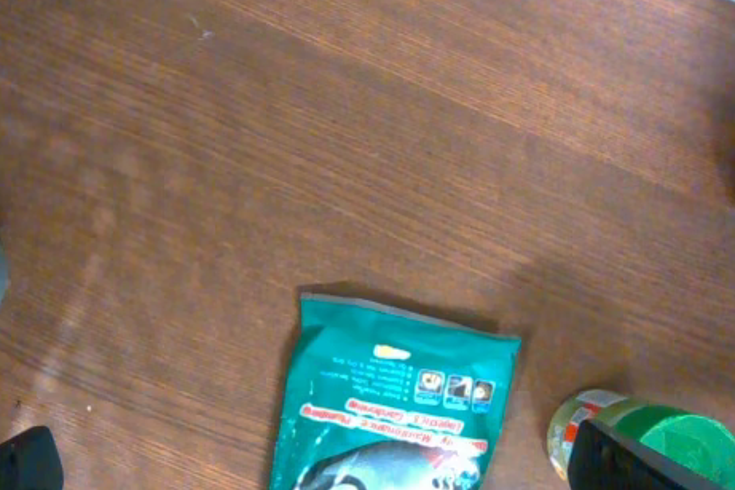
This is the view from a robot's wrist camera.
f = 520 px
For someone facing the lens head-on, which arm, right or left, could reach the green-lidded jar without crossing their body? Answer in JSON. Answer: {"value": "left"}
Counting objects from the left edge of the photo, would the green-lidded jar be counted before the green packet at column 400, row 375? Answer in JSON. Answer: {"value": "no"}
